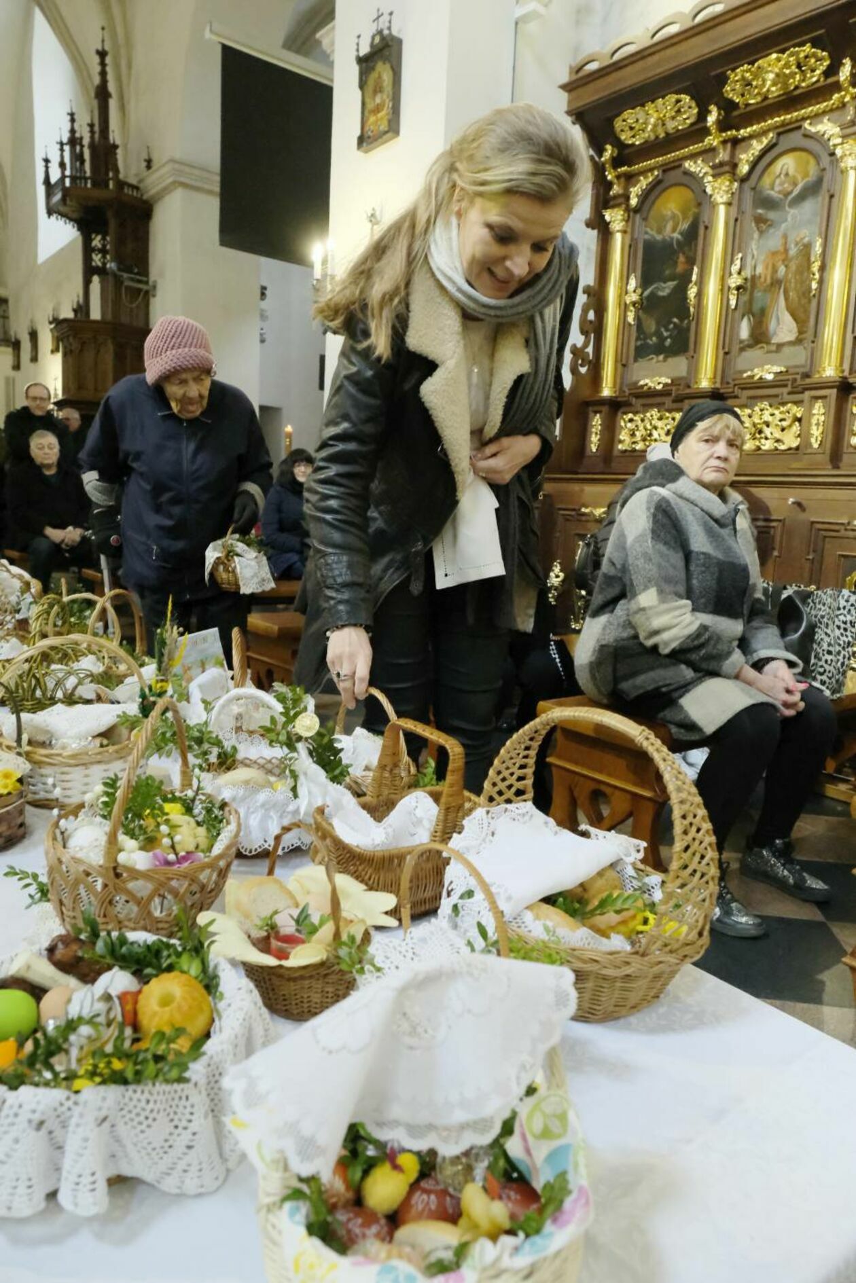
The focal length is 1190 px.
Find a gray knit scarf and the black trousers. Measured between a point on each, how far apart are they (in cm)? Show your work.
Gray knit scarf: at (512, 308), depth ≈ 188.6 cm
Black trousers: at (438, 669), depth ≈ 216.8 cm
Difference across the image ≈ 58.8 cm
Depth difference = 216.8 - 188.6 = 28.2 cm
Straight-line distance = √(difference across the image² + depth difference²) = √(58.8² + 28.2²) = 65.2 cm
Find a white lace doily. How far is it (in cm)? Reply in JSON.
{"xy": [405, 1060], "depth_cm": 109.6}
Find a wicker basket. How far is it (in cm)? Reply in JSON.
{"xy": [681, 880], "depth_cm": 151.6}
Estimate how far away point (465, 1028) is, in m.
1.095
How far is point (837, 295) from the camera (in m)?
4.271
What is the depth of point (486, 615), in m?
2.133
